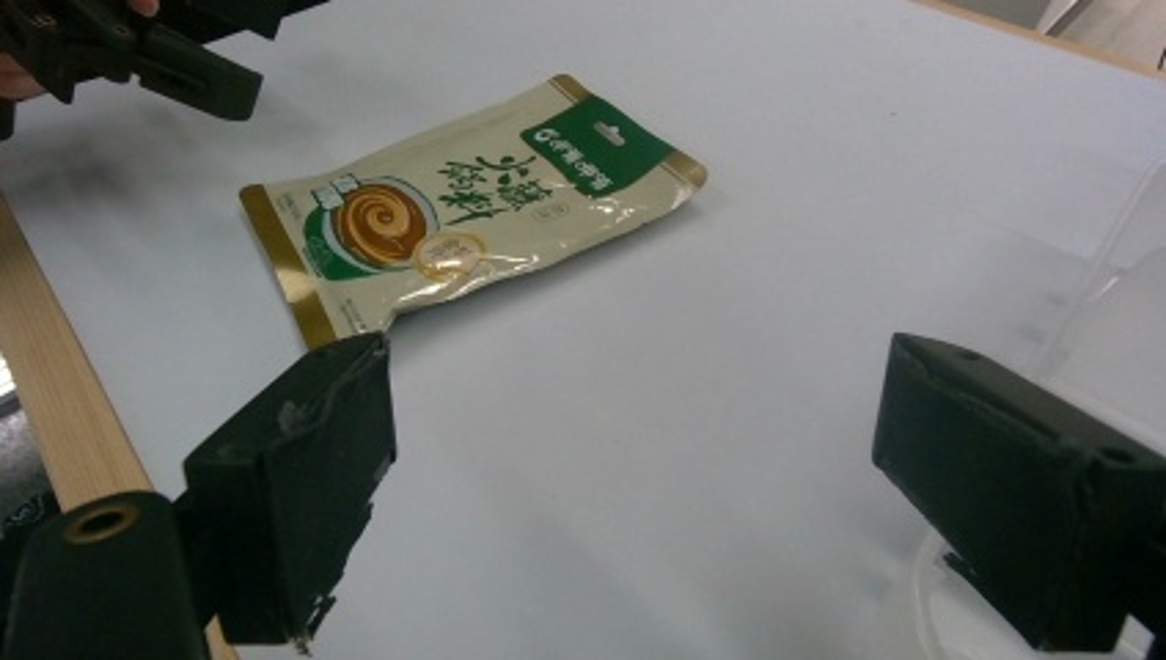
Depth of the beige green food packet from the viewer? The beige green food packet sits about 28.8 centimetres away.
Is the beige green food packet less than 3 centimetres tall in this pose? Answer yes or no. yes
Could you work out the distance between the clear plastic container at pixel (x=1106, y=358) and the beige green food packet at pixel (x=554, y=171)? Straight line: 23.6 centimetres.
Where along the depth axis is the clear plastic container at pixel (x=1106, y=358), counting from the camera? I'd estimate 22.2 centimetres.
